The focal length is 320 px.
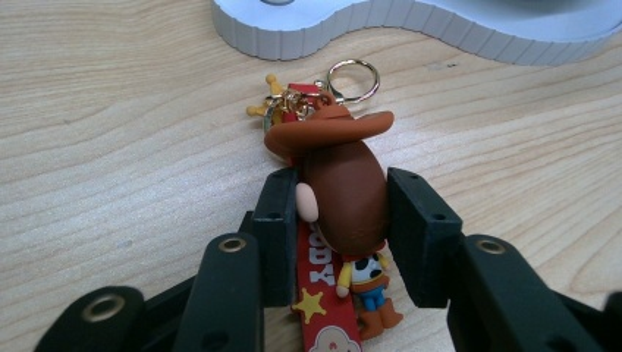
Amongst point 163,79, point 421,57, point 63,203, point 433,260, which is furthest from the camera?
point 421,57

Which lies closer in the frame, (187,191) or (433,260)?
(433,260)

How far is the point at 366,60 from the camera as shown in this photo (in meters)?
0.151

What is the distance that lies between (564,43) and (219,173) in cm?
17.5

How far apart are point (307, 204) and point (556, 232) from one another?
0.357 feet

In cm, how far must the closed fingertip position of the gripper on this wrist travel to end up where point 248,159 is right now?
3.7

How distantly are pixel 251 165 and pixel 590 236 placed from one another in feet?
0.456

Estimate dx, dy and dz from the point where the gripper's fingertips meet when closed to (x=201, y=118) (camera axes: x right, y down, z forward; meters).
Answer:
(-0.053, -0.031, 0.013)

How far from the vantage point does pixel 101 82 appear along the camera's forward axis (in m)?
0.127

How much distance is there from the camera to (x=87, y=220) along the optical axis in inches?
4.13

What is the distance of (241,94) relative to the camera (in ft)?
0.438

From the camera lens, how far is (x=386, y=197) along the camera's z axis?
0.089m

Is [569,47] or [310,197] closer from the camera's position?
[310,197]

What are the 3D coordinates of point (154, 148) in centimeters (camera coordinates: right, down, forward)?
(-5.8, -1.0, 11.8)

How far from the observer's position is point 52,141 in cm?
11.4

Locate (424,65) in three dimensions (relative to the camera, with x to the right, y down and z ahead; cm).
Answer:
(5.5, -5.4, 15.5)

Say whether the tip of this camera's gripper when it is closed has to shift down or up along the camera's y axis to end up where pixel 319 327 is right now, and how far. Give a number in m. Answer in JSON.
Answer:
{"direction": "down", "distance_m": 0.031}

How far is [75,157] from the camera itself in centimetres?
11.3

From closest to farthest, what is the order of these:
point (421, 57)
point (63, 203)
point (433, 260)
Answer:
1. point (433, 260)
2. point (63, 203)
3. point (421, 57)

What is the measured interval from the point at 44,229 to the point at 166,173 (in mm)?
40

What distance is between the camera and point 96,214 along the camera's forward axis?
106 mm

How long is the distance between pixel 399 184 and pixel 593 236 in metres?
0.104

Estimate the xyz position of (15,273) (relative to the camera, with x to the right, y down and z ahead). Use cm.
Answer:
(-9.0, 3.0, 9.6)

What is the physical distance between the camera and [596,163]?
144 mm

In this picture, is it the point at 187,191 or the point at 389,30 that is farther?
the point at 389,30

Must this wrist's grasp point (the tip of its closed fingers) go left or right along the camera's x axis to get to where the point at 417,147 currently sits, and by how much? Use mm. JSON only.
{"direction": "right", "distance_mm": 35}

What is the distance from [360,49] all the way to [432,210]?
106 millimetres
